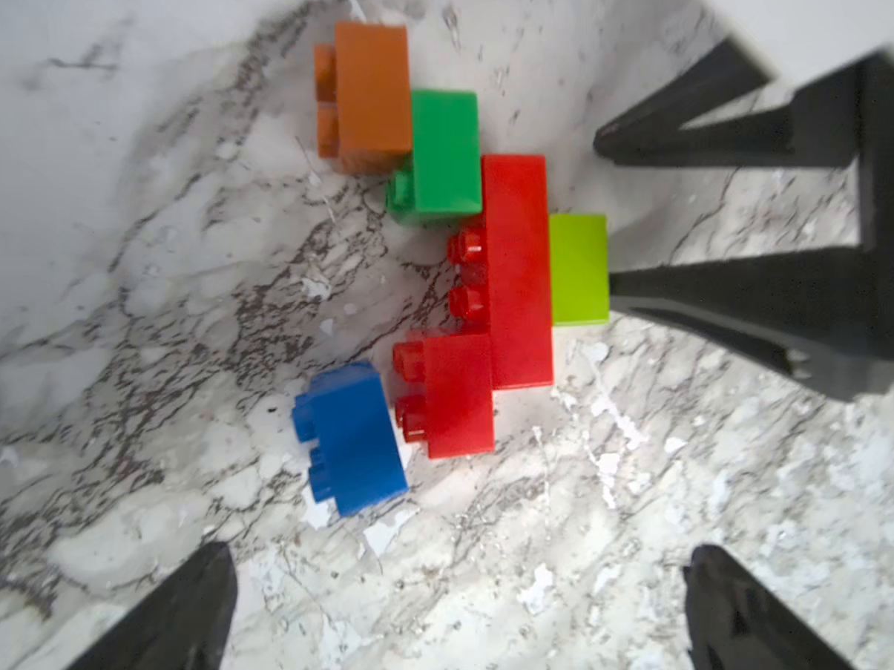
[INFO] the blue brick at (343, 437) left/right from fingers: Left 3 centimeters
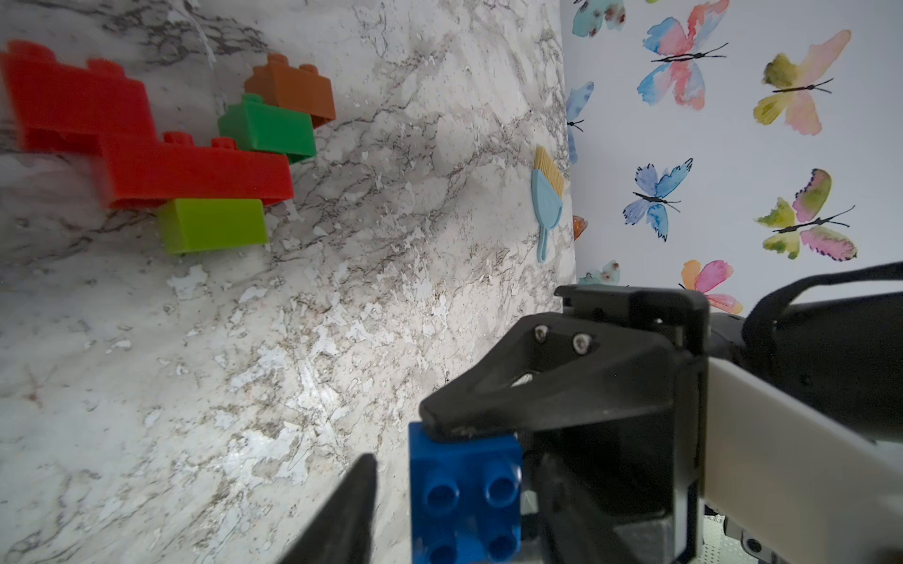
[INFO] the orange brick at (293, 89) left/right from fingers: Left 8 centimeters
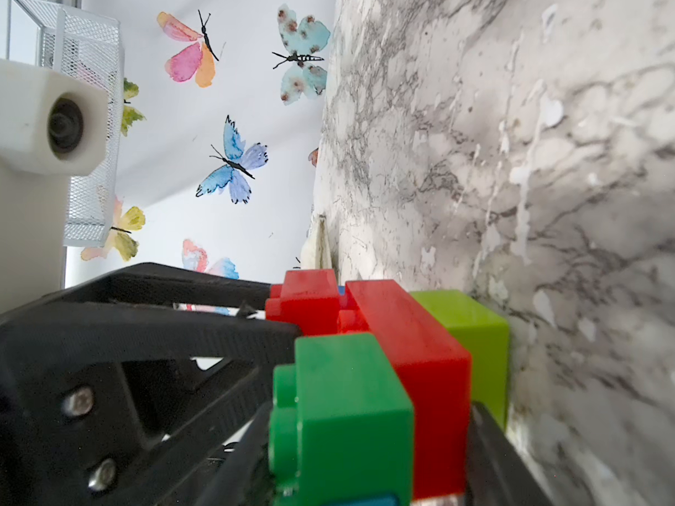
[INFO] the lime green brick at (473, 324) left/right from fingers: Right 3 centimeters
